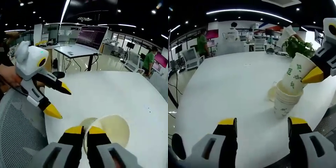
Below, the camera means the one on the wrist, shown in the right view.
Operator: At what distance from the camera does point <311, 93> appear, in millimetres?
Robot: approximately 294 mm
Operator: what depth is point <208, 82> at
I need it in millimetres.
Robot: approximately 396 mm
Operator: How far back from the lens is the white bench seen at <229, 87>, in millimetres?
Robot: approximately 355 mm
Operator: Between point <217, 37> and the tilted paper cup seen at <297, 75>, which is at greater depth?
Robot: point <217, 37>
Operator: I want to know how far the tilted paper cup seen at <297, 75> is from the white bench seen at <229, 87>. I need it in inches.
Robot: approximately 12.0 in
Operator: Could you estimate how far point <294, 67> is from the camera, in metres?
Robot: approximately 0.131 m
